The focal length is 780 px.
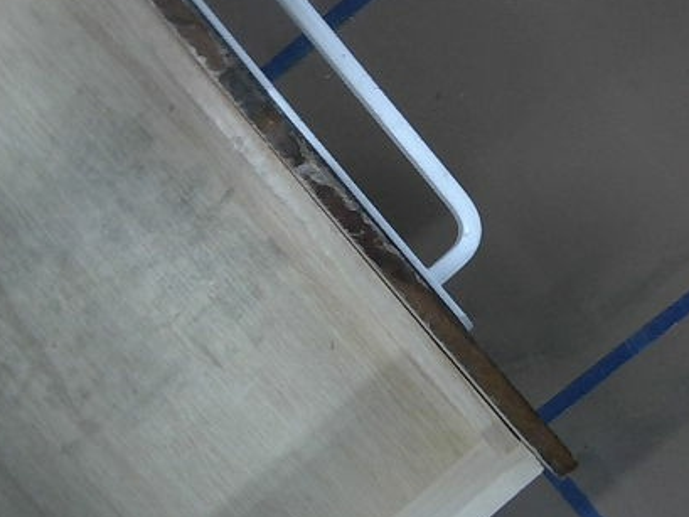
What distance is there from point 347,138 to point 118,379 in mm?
179

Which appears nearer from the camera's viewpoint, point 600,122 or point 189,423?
point 189,423

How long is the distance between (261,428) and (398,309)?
8.4 centimetres

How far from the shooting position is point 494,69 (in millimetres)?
416

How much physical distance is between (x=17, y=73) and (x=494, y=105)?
23.1cm

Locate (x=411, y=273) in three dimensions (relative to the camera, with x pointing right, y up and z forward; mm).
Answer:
(23, -5, 262)

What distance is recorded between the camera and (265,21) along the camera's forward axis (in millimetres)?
430

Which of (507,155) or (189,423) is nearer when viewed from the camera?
(189,423)

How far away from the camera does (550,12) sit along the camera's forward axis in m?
0.410

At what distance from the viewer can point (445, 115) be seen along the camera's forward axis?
1.383 feet

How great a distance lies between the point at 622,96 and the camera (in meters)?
0.409

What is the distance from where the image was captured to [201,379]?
33.1 cm

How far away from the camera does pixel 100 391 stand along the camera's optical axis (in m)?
0.331

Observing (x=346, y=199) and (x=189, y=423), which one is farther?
(x=189, y=423)

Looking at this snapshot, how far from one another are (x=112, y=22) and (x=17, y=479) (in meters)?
0.191

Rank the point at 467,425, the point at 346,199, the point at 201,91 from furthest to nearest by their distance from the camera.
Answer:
1. the point at 467,425
2. the point at 201,91
3. the point at 346,199

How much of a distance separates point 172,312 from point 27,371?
63 millimetres

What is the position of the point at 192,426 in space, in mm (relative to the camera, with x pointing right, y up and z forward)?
(-63, -70, 331)

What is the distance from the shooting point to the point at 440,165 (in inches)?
11.47

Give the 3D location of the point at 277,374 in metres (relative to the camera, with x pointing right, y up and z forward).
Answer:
(-0.028, -0.049, 0.330)

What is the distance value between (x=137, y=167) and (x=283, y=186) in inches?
2.98

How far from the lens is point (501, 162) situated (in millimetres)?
420

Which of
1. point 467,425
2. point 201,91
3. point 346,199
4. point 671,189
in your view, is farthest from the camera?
point 671,189
